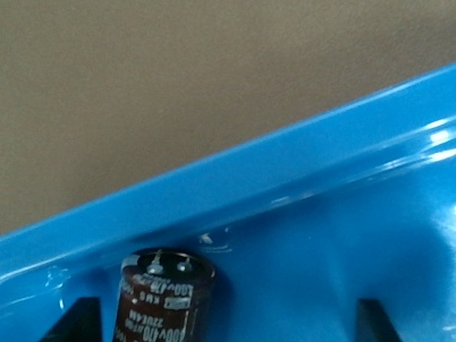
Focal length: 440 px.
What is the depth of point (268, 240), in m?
0.148
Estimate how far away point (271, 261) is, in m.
0.149
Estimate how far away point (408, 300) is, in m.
0.141
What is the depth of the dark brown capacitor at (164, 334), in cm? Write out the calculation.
Actual size ≈ 2.7 cm
Edge pixels: (114, 328), (201, 340)
Size in pixels = √((201 - 114)² + (340 - 328)²) = 88 px
Depth = focal length · actual size / size in pixels = 440 · 2.7 / 88 = 13.5 cm
